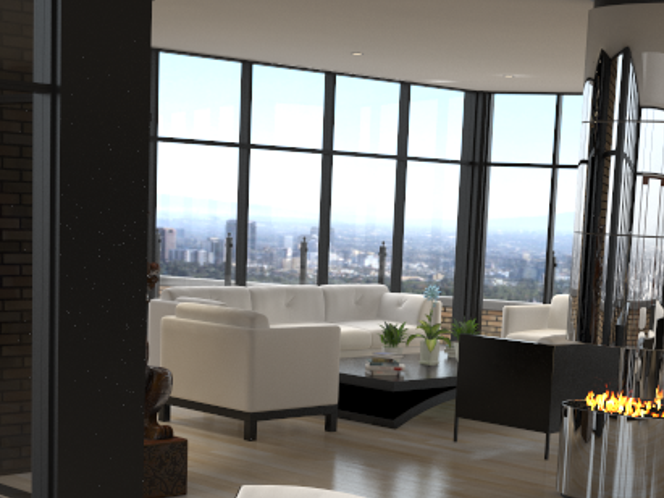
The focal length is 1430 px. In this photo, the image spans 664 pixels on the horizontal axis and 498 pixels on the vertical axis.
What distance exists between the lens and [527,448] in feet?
31.4

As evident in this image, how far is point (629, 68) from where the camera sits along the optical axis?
24.9 feet

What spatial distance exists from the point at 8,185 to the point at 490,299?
8.79 m

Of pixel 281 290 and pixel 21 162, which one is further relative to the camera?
pixel 281 290

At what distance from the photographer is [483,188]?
14.5 metres

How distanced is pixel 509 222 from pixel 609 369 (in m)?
5.05

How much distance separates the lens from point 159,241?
11.9 meters

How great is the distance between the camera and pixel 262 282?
12724 millimetres

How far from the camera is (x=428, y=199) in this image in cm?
1418

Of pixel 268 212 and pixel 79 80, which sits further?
pixel 268 212

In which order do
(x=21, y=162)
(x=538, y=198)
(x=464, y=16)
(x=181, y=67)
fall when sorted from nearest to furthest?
1. (x=21, y=162)
2. (x=464, y=16)
3. (x=181, y=67)
4. (x=538, y=198)

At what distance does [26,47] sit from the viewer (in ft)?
21.1

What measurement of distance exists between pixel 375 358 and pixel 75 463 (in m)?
4.21

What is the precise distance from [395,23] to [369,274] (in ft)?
14.8

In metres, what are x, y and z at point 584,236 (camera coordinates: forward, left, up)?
(7.81, -1.37, 0.06)

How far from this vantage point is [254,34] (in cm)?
1048

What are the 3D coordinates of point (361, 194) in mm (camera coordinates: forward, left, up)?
(13519, -274, 491)

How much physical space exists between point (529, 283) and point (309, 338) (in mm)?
5164

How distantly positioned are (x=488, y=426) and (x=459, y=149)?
4553 mm

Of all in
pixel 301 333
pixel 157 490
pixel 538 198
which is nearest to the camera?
pixel 157 490

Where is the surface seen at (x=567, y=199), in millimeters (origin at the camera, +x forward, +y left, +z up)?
(14248, -2332, 475)

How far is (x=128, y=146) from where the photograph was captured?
6.69 m
